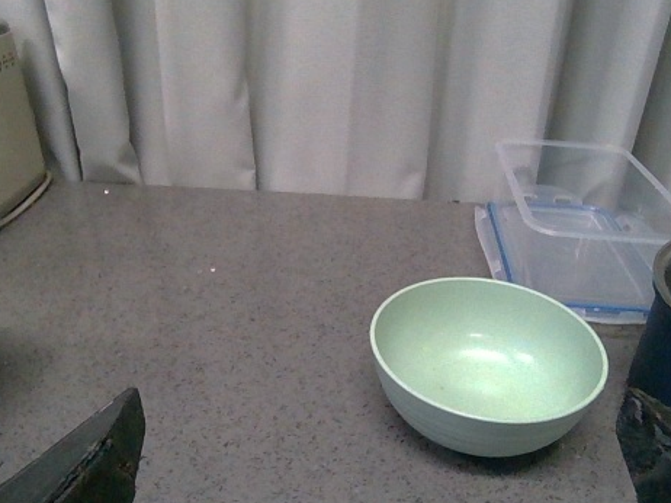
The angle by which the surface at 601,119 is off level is 87°.
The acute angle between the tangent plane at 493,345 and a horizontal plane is 47°.
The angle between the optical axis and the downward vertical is 62°.
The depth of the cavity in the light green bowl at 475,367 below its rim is 5.4 cm.
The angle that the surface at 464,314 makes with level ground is 67°.
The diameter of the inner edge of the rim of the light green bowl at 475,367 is 13.2 cm.
